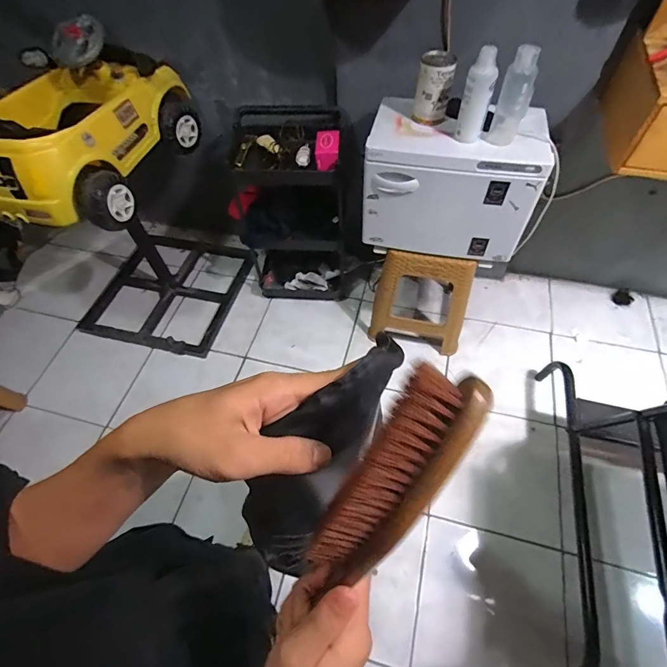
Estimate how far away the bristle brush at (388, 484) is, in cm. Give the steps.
Opposite edges: (452, 382), (315, 603)
Real span parallel to the image plane ~ 13.7 cm
Span in pixels = sqrt((452 - 315)**2 + (603 - 382)**2) = 260 px
Focal length ~ 380 px
Depth = focal length * real span / span in pixels = 380 * 13.7 / 260 = 20.0 cm
